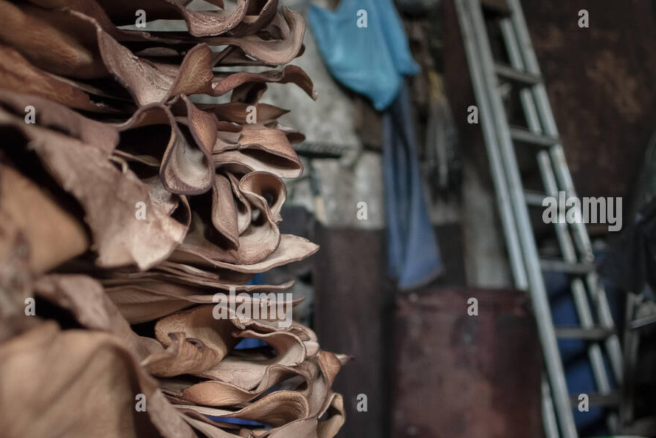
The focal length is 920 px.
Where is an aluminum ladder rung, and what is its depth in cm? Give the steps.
Location: (584, 333)
Edges: (556, 333), (614, 333)
Span in pixels = 614 - 556 = 58 px
Physical span ≈ 19.4 cm
Depth = focal length · physical span / span in pixels = 920 · 19.4 / 58 = 307.7 cm
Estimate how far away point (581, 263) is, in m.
3.149
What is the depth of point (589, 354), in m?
3.144
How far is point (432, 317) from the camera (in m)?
2.796
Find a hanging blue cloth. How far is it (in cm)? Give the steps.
Location: (406, 199)
Edges: (403, 82), (416, 286)
Span in pixels = √((416 - 403)² + (286 - 82)²) = 204 px
Physical span ≈ 68.2 cm
Depth = focal length · physical span / span in pixels = 920 · 68.2 / 204 = 307.6 cm
